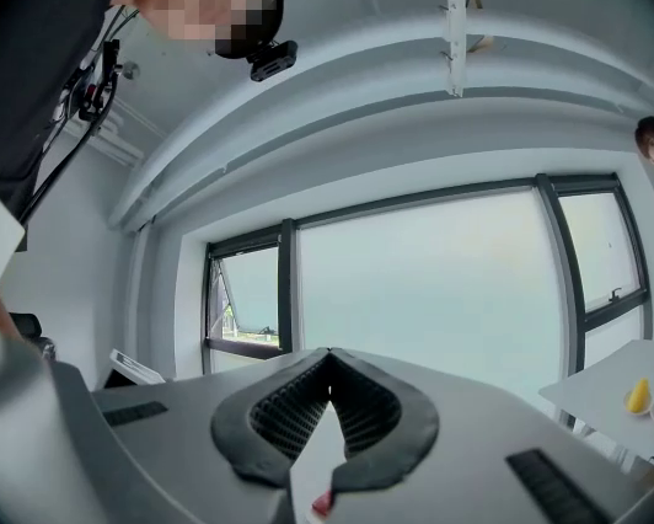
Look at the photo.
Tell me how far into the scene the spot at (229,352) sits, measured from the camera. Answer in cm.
That's 125.1 cm.
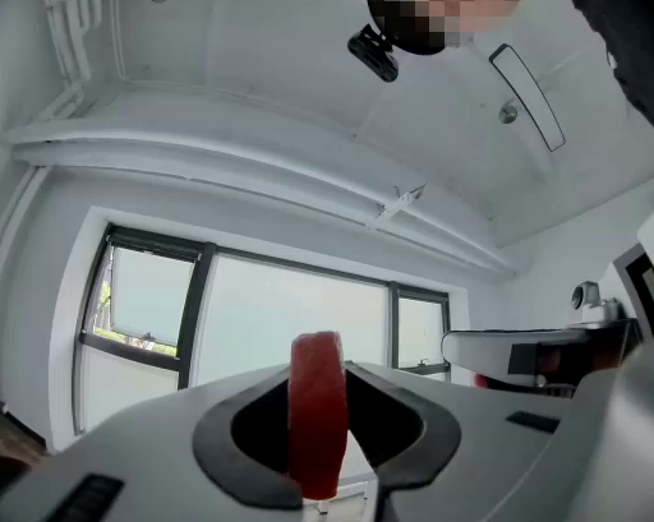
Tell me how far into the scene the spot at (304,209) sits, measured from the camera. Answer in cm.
That's 129.4 cm.
